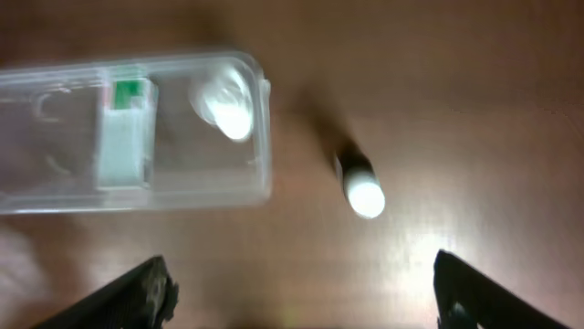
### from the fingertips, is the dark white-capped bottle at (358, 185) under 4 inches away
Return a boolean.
false

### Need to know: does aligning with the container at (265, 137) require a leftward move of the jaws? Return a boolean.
true

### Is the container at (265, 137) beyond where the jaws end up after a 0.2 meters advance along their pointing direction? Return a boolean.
true

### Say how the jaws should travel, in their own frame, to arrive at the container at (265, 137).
left by 1.2 inches / down by 1.9 inches / forward by 10.5 inches

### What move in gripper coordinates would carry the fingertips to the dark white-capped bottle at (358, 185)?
right by 2.3 inches / down by 2.0 inches / forward by 6.0 inches

